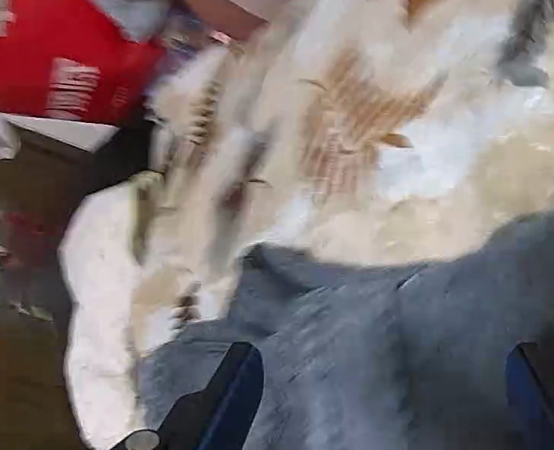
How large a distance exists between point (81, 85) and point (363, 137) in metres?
0.626

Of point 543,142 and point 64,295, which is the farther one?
point 64,295

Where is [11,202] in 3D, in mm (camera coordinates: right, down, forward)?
(-815, -66, 1248)

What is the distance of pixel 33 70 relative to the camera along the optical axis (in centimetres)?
67.9

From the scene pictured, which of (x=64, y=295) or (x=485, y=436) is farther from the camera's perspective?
(x=64, y=295)

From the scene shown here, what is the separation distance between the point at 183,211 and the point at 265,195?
221 mm

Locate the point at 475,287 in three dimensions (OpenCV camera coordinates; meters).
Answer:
(0.071, 0.023, 0.156)

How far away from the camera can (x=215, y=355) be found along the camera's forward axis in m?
0.340

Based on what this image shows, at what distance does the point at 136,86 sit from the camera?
79.8 centimetres

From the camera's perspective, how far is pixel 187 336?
1.292ft

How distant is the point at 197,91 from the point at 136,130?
0.213 meters

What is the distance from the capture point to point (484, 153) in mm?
191

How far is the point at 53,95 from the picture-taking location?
2.421 ft

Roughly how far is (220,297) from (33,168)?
1166mm

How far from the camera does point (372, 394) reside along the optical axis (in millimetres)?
188

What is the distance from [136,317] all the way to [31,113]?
49.7 cm

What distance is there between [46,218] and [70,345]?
0.708m

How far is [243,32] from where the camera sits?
0.658m

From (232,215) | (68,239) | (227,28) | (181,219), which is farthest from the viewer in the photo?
(68,239)

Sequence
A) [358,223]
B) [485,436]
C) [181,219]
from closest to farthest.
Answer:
[485,436]
[358,223]
[181,219]

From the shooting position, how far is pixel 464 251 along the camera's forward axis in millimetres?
191

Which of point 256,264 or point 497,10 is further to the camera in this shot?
point 256,264

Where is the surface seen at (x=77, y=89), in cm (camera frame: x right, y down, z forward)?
(-36.0, -23.0, 74.3)
